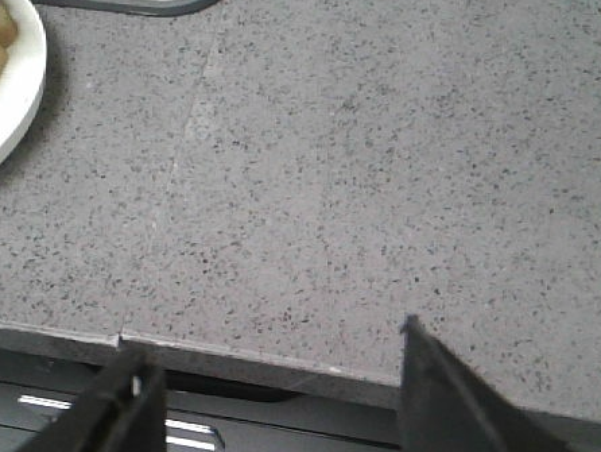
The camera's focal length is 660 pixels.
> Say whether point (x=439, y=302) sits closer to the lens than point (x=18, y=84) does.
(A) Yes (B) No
A
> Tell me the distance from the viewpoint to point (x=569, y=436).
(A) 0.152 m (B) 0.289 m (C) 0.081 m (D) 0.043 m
B
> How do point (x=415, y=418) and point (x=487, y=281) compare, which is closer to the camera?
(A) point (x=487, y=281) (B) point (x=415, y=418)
B
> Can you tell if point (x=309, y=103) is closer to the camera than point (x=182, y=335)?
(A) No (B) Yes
A
